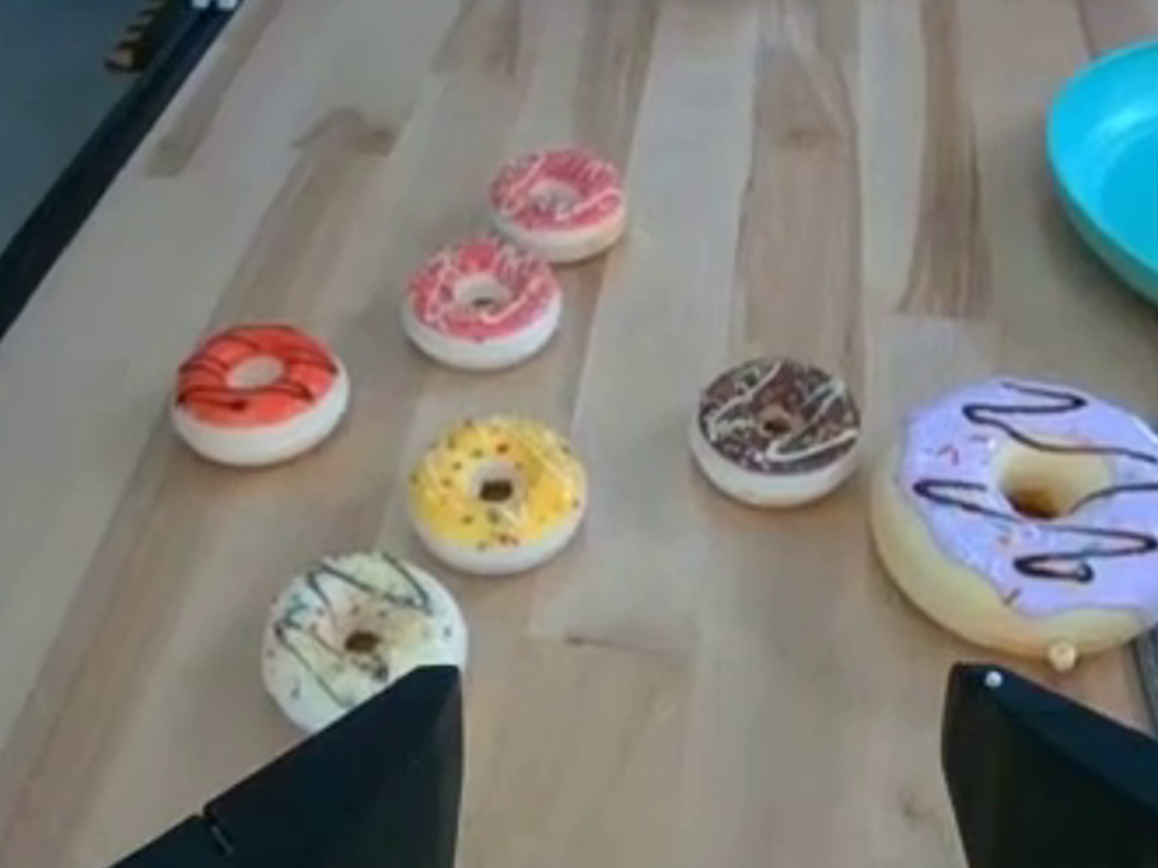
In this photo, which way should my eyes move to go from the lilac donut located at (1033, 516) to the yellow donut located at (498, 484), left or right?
Left.
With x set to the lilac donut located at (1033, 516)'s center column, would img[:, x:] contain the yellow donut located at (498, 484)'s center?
No.
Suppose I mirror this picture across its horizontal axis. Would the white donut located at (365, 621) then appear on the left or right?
Left.
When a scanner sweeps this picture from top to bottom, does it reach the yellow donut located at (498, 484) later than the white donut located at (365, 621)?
No.
